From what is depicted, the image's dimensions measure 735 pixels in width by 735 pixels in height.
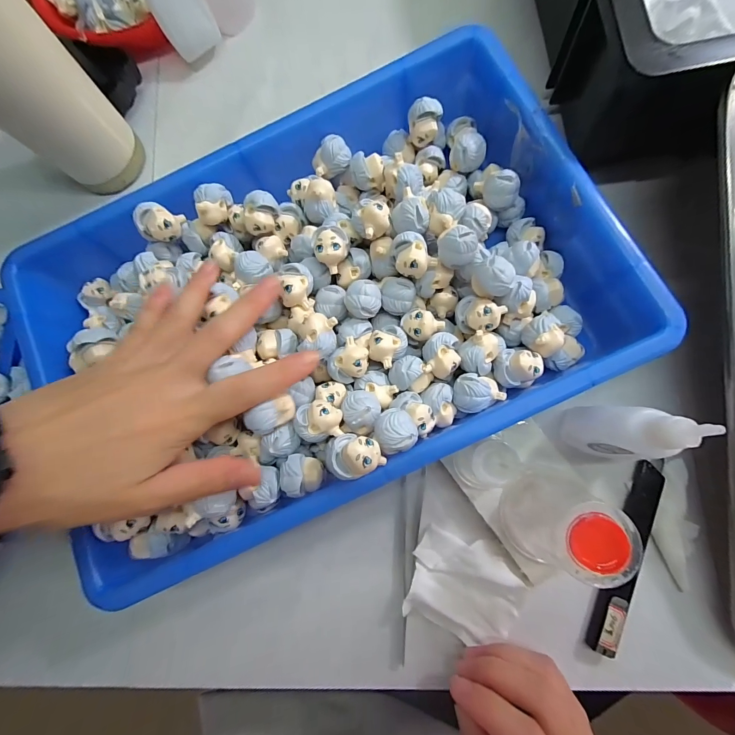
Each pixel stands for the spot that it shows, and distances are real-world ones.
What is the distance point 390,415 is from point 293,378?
0.186 feet

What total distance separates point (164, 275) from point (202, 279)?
0.037 metres

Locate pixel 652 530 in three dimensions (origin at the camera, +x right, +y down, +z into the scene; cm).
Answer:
(18.7, 10.7, 21.7)

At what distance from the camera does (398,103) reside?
0.252m

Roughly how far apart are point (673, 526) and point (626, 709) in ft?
1.658

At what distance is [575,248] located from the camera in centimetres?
22.5

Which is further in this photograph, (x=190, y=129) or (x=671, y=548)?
(x=190, y=129)

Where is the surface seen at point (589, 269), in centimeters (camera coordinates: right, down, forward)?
(14.5, -6.3, 22.2)

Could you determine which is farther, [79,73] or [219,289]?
[79,73]

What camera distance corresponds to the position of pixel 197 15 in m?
0.305

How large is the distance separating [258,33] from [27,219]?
0.389 m

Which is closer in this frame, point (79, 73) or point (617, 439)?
point (617, 439)

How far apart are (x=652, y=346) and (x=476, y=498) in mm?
136

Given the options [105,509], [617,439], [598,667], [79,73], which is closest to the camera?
[105,509]

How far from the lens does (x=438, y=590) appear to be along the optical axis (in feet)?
0.727

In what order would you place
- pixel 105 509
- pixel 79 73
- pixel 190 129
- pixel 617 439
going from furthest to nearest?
pixel 190 129 > pixel 79 73 > pixel 617 439 > pixel 105 509

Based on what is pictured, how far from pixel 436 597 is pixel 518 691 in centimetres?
6.1

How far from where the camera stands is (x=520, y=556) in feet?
0.715

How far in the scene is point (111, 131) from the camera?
0.947 ft

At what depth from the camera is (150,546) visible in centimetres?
20.5

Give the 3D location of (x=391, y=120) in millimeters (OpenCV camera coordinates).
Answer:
(19, -184, 260)

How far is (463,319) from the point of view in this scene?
0.712 ft

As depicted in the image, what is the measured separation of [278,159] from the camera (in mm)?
253
